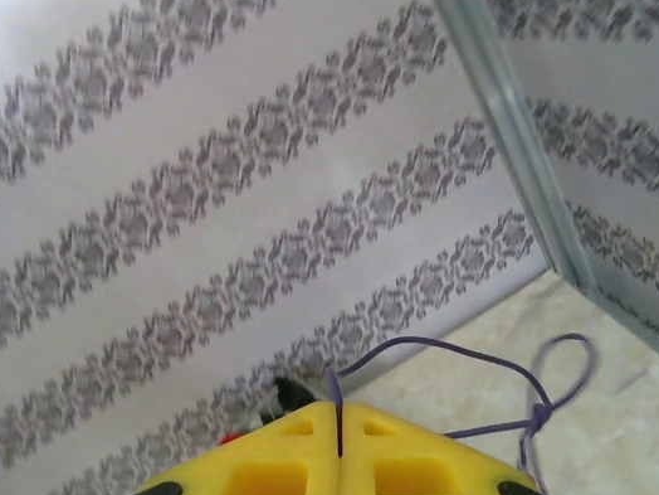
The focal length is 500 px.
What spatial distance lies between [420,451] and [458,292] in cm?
58.3

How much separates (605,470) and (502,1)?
0.414m

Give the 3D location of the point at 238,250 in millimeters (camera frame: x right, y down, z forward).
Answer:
(-103, 3, 561)

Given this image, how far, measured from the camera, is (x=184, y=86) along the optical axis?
0.483 m

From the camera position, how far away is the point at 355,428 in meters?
0.079

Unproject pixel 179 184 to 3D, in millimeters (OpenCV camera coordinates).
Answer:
(-158, -66, 521)

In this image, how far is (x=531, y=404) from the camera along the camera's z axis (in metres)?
0.501

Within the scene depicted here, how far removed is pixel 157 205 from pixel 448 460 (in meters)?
0.504

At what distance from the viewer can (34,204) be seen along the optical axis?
1.655ft

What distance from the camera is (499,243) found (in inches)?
24.25

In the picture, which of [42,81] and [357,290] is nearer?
[42,81]

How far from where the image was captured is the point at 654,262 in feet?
1.487

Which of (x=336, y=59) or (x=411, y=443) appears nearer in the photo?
(x=411, y=443)

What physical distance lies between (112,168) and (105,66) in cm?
9.9

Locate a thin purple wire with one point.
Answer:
(460, 350)

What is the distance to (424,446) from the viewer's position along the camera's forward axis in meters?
0.073

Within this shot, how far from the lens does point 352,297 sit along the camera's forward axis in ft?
2.008

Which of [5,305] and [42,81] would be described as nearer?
[42,81]
